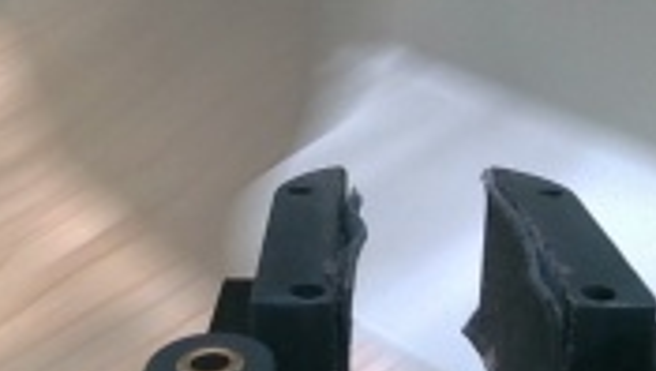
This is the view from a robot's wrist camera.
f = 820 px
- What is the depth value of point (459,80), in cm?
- 22.8 cm
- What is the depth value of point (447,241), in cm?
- 18.9 cm
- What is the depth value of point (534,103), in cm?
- 21.9 cm
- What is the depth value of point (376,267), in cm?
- 18.5 cm
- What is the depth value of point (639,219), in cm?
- 19.0 cm
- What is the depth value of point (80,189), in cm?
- 21.0 cm
